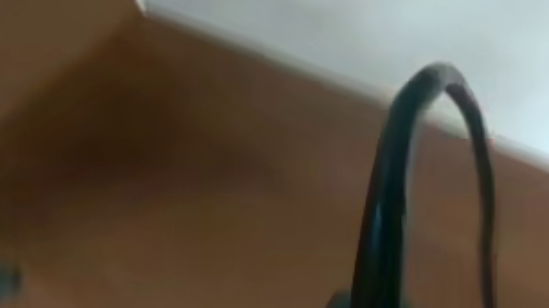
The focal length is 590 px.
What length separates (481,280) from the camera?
0.583 metres

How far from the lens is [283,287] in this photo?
0.655 m

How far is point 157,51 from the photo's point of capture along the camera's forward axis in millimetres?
1005

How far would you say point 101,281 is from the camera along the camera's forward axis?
2.424ft

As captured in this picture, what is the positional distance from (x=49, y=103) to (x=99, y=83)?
3.28 inches

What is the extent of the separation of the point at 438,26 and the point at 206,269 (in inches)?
14.91

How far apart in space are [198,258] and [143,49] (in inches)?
17.41

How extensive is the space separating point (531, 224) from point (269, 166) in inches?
13.11

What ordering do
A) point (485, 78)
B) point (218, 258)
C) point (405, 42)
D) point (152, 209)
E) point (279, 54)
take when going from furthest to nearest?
point (279, 54), point (152, 209), point (218, 258), point (405, 42), point (485, 78)

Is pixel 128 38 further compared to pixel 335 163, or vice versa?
pixel 128 38

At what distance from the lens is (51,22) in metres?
0.976

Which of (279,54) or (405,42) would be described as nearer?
(405,42)

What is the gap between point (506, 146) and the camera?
671 mm

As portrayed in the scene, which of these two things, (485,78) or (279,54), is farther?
(279,54)

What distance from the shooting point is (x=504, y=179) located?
2.116ft

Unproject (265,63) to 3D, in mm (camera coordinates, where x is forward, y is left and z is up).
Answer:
(901, 11, 138)

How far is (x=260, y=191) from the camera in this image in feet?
2.453

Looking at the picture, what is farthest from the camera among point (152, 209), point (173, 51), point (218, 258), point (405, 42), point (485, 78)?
point (173, 51)

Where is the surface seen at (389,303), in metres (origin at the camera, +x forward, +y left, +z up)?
(0.082, -0.016, -0.021)

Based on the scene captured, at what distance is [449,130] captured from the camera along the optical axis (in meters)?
0.715

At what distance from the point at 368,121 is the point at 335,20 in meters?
0.139

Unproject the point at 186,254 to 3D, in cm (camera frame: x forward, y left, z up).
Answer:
(72.4, 9.9, -11.7)

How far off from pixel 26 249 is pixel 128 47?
1.244ft
